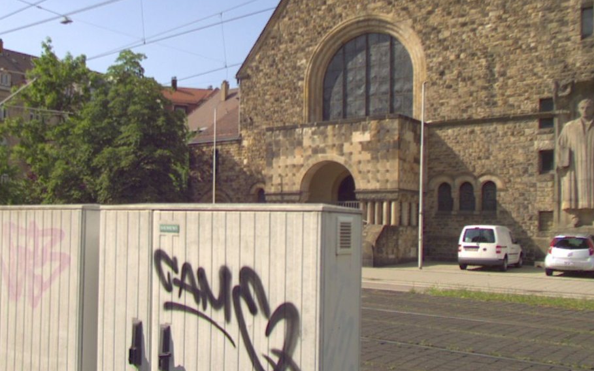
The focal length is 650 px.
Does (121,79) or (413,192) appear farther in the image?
(121,79)

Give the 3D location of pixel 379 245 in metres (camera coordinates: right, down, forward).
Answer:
(3.45, 2.54, 29.60)

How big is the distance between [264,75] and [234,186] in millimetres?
6854

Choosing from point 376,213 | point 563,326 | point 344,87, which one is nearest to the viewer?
point 563,326

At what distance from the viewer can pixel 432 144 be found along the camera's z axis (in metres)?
34.7

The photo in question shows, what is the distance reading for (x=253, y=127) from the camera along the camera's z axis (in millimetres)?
40324

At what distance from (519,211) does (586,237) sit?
646cm

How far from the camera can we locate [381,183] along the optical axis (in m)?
31.9

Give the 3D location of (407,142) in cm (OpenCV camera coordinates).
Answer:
(504, -198, 3267)

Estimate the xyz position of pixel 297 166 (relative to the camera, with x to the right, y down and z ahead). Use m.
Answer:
(-0.12, -0.95, 34.43)

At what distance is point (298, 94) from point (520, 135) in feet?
39.7

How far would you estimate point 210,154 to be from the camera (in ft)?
138

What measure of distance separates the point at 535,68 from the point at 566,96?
2.01 metres

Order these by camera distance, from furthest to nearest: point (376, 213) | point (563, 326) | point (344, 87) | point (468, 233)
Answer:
point (344, 87) → point (376, 213) → point (468, 233) → point (563, 326)

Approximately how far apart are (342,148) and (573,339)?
2403 centimetres

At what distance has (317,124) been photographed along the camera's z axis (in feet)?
111

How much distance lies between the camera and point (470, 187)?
34003 mm

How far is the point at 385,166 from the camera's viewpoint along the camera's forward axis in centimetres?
3192

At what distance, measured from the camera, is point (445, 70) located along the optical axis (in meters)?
34.7

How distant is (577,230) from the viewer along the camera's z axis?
30.6 m

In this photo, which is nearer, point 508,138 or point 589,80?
point 589,80

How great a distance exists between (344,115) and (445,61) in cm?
612

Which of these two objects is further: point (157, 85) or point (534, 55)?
point (157, 85)
